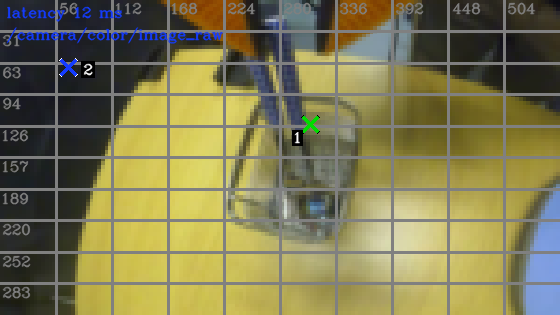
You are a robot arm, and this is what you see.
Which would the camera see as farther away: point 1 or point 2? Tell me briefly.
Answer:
Point 2 sits farther back.
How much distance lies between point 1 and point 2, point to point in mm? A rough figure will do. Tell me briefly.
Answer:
About 601 millimetres, straight-line.
